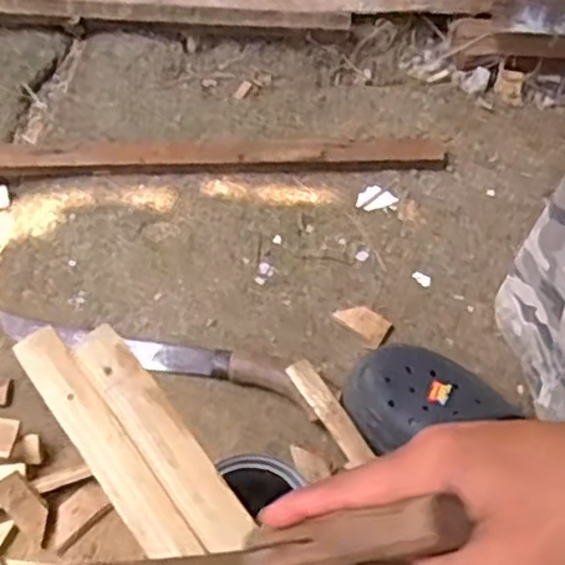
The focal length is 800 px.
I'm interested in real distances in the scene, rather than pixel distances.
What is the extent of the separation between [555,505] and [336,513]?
3.56 inches

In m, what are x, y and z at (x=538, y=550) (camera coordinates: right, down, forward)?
(0.087, 0.091, 0.262)

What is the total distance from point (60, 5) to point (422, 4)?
1.454 feet

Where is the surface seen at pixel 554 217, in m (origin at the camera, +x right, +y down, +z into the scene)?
(0.213, -0.051, 0.609)

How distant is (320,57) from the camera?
3.344ft

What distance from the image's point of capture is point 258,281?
0.855m

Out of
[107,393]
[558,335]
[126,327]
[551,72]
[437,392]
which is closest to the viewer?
[107,393]

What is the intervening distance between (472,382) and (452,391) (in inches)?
1.09

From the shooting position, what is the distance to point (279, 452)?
2.502 feet

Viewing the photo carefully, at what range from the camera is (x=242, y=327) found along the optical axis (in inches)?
32.78

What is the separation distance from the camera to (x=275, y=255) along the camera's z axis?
87.0 centimetres

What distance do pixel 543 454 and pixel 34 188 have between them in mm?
758

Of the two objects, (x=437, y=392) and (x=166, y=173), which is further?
(x=166, y=173)

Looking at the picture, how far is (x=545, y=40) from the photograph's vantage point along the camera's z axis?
37.64 inches

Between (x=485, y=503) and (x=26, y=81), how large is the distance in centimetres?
87.7

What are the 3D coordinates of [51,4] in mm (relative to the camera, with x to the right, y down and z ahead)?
(-275, -334, 994)

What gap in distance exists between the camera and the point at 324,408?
74.0 cm

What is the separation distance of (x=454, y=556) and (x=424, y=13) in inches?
34.01

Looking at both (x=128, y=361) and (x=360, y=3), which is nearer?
(x=128, y=361)

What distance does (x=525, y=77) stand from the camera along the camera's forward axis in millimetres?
998

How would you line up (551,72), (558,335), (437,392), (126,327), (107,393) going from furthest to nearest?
(551,72)
(126,327)
(437,392)
(558,335)
(107,393)

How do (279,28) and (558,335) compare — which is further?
(279,28)

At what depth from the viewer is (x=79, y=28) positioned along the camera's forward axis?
1008 mm
